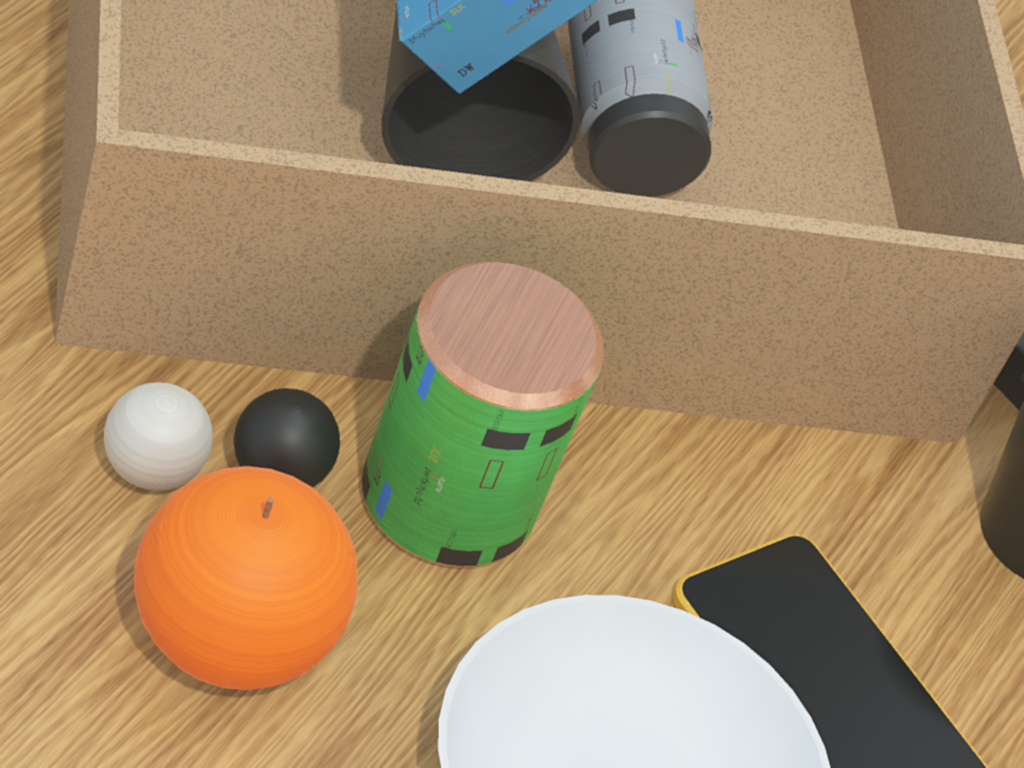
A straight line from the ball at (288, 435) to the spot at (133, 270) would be 0.09 m long.
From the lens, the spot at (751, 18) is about 1.42 m away.
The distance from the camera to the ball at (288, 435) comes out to 1.13 m.
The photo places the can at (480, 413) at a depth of 1.08 m.
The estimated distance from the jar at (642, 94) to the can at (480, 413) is 0.25 m.
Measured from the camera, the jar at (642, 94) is 1.28 m away.
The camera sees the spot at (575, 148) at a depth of 1.33 m.
